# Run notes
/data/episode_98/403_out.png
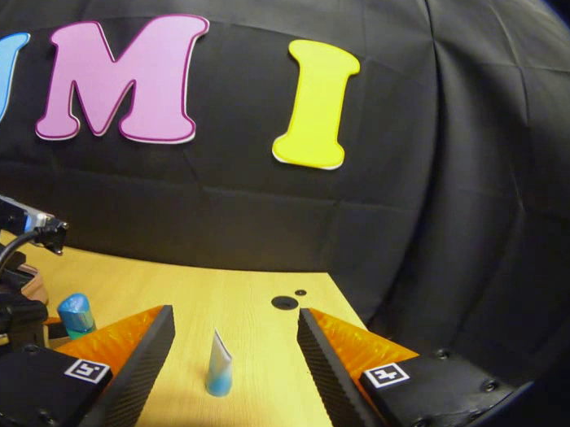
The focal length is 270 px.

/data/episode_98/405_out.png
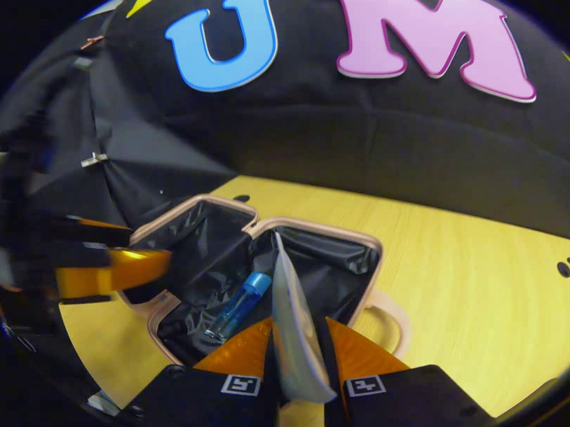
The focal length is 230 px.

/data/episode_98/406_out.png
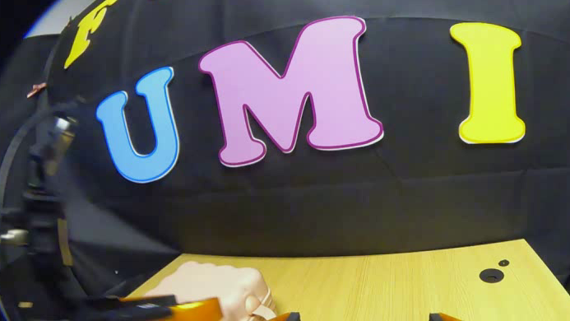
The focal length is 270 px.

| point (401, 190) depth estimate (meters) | 0.504 |
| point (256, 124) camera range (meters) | 0.545 |
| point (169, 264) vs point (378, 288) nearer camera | point (378, 288) |
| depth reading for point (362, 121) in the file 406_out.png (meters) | 0.483 |
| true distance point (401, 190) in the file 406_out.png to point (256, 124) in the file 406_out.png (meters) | 0.345 |
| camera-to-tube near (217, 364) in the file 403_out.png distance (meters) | 0.239 |
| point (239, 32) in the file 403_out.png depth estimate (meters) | 0.393 |
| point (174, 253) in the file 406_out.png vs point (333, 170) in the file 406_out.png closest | point (333, 170) in the file 406_out.png |
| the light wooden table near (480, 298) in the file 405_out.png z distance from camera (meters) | 0.227 |
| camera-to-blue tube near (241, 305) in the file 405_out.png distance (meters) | 0.302 |
